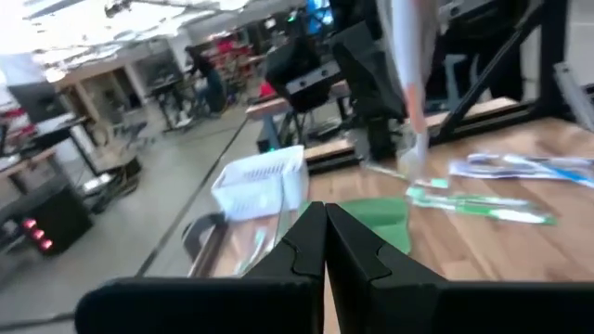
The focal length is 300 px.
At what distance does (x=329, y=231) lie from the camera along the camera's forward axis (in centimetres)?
8.7

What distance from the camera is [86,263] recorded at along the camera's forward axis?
8.273ft

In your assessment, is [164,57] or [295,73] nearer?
[295,73]

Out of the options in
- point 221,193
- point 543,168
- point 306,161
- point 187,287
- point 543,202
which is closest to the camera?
point 187,287

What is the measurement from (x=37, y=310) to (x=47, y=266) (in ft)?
2.23

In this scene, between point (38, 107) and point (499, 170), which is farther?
point (38, 107)

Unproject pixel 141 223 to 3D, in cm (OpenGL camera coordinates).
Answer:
(-153.7, -52.3, -291.9)

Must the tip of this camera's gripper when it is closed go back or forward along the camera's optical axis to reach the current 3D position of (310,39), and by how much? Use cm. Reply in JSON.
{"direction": "forward", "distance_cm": 12.6}

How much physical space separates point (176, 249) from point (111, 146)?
11.875ft

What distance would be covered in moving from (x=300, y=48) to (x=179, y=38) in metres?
5.84

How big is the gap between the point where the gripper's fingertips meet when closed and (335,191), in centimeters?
53.7

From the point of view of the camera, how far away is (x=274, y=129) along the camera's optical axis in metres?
1.81

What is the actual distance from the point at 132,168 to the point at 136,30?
239.2 centimetres

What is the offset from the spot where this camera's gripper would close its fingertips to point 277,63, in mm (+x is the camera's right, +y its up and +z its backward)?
(-28, 104, -131)

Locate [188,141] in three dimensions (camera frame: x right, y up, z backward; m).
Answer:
(-1.872, 0.479, -5.108)

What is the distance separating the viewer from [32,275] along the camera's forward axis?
8.603 feet

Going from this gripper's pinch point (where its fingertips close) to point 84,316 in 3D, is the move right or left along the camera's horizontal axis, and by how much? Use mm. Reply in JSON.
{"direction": "left", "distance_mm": 36}

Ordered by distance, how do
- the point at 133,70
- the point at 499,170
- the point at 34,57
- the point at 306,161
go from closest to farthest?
the point at 499,170 → the point at 306,161 → the point at 34,57 → the point at 133,70

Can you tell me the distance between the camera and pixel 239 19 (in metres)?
5.35

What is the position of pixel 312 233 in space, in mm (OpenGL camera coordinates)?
(4, -17, -80)

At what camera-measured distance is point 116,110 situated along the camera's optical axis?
5.18 m

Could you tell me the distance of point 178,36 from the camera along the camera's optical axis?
5.20 meters

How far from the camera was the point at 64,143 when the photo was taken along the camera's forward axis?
3814 millimetres

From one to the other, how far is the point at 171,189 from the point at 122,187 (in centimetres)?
88.5

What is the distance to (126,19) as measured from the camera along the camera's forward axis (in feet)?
15.76

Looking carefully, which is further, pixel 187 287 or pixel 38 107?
pixel 38 107

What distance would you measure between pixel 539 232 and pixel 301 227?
17.41 inches
